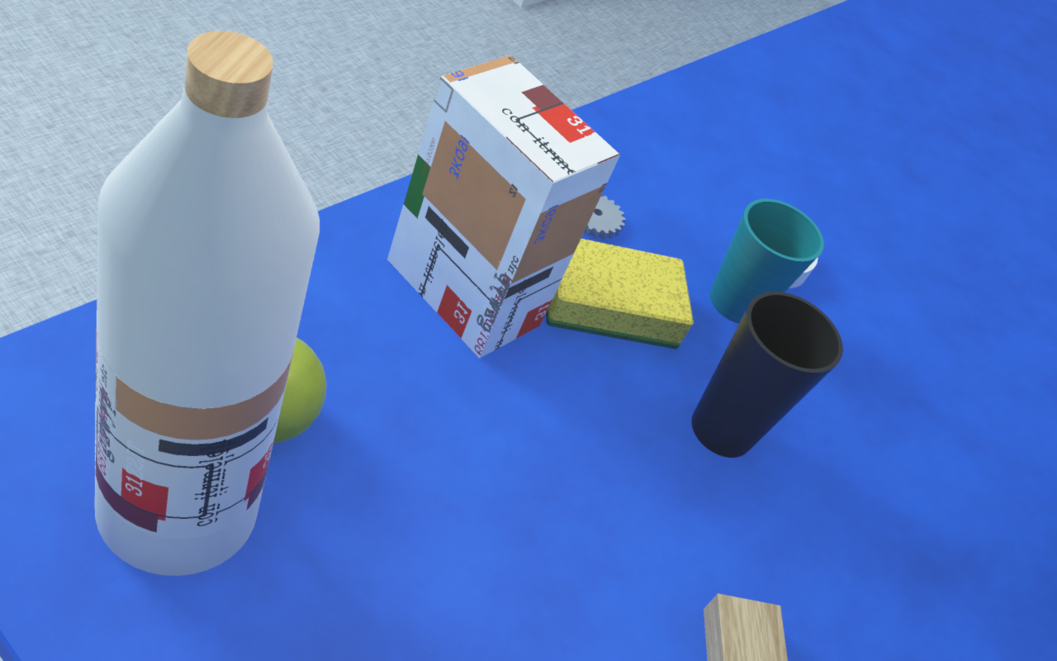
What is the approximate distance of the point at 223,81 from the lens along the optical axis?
1.247ft

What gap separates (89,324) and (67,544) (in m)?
0.15

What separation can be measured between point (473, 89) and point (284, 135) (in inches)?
59.77

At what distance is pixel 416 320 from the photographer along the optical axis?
75.6 centimetres

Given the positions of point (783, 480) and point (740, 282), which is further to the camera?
point (740, 282)

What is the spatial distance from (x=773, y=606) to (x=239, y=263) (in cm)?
40.7

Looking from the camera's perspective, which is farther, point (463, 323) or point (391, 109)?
point (391, 109)

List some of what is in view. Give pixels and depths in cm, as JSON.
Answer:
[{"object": "sponge", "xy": [623, 296], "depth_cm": 78.8}, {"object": "box", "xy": [497, 202], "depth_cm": 67.3}]

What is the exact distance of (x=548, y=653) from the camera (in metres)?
0.62

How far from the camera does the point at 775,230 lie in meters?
0.84

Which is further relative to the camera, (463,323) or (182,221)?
(463,323)

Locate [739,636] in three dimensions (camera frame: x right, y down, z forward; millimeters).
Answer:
(125, 181, 640)

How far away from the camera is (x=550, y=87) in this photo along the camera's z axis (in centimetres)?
247.2

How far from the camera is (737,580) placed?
694 millimetres

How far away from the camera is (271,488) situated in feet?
2.09

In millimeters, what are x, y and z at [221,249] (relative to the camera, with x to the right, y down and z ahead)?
(-118, -31, 414)

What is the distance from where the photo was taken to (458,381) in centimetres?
73.2

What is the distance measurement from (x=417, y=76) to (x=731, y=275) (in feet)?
5.43
